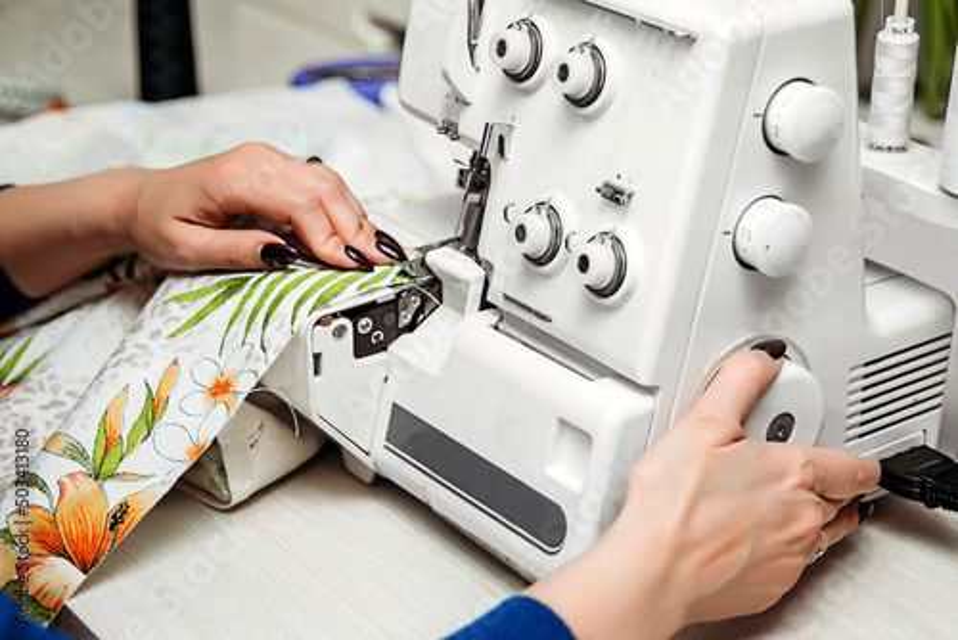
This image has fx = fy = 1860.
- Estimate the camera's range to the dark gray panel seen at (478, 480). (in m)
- About 0.942 meters from the camera.
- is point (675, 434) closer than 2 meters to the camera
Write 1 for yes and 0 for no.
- 1
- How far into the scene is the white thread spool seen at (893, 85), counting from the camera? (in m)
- 0.996 meters or so.
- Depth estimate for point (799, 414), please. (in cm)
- It's about 93.3 centimeters away.
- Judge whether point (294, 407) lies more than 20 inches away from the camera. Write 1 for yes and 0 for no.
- 1
